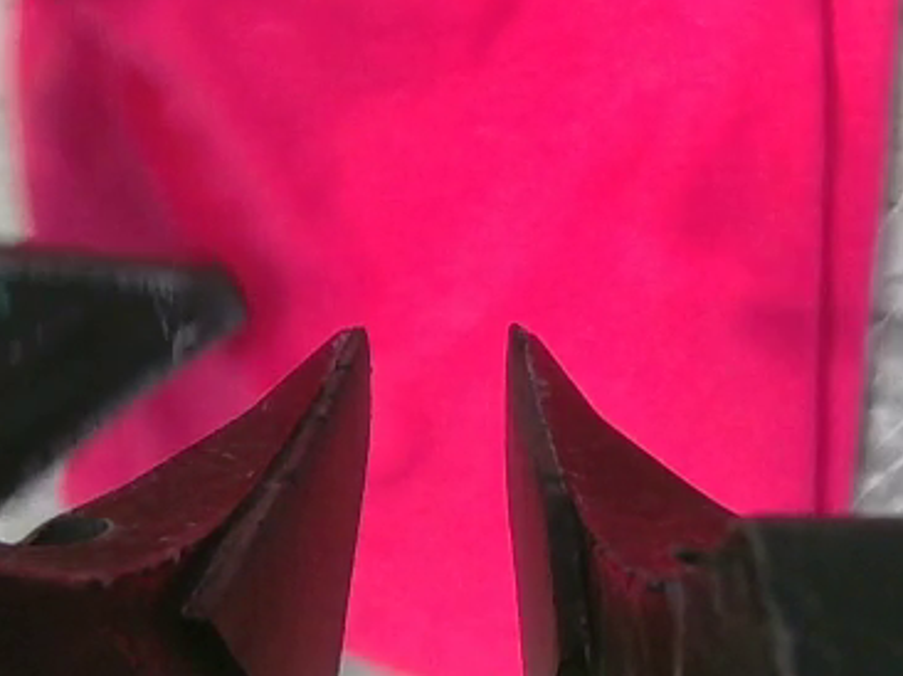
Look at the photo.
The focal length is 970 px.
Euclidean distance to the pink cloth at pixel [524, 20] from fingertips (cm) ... 7.5
